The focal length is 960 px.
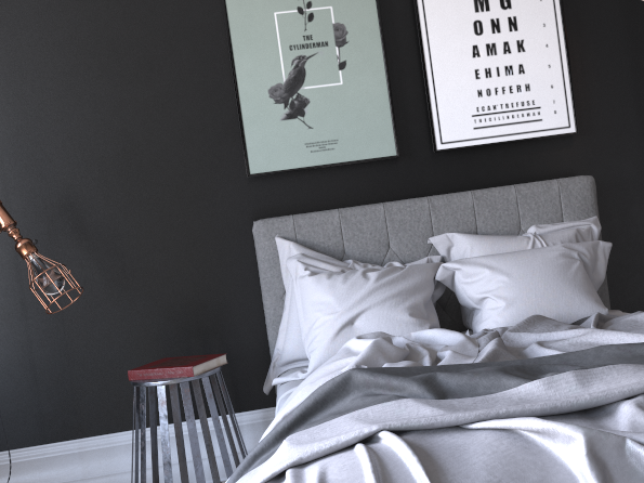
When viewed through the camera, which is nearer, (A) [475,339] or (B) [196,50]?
(A) [475,339]

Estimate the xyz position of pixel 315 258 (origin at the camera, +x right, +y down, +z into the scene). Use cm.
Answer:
(-3, 8, 468)

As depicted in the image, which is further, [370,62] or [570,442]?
[370,62]

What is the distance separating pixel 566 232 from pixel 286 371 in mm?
1570

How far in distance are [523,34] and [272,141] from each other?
4.70ft

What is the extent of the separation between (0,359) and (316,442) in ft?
9.05

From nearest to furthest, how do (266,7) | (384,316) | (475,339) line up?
(475,339) → (384,316) → (266,7)

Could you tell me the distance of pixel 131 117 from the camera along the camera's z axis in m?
4.93

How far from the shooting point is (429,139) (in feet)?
16.4

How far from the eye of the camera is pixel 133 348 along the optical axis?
497 centimetres

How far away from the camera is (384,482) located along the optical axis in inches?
95.7

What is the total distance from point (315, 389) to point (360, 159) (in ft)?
6.21

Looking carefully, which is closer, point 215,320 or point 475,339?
point 475,339

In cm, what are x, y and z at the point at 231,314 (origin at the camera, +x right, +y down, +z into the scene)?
(-46, 37, 499)

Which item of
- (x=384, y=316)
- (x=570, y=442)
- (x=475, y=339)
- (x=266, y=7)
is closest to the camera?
(x=570, y=442)

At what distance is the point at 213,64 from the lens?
4.94 m

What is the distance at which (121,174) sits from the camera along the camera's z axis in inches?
194

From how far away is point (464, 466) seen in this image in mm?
2447

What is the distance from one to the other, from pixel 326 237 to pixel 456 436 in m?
2.33

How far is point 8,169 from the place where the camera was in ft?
16.1

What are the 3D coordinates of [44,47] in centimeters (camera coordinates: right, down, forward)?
(-137, -96, 489)

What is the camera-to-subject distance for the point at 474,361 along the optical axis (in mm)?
3412

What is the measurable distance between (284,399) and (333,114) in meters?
1.63
